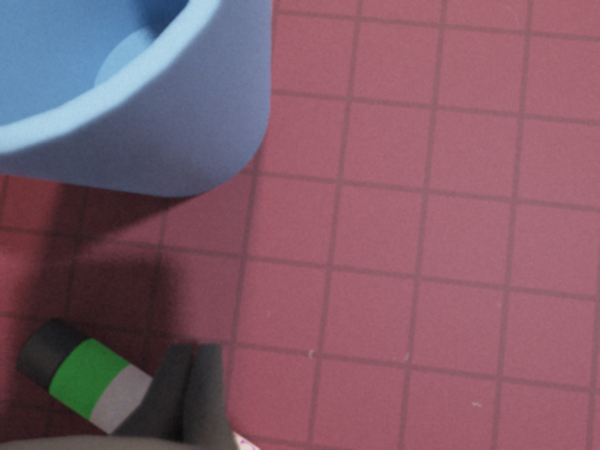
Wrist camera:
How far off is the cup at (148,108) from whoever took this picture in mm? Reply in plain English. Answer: Maybe 74 millimetres.
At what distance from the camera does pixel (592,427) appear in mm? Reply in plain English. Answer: The camera is 154 millimetres from pixel (592,427).
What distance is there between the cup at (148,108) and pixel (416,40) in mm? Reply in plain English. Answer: That's roughly 116 millimetres.
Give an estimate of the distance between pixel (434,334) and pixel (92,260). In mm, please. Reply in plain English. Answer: Around 100 millimetres, point to point.
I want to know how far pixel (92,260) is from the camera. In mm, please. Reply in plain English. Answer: 168 millimetres, roughly.
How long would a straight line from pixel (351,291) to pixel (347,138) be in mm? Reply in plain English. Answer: ~44 millimetres
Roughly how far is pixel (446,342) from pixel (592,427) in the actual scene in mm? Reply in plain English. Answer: Approximately 44 millimetres.
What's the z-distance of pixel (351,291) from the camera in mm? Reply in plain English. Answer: Its depth is about 162 millimetres.
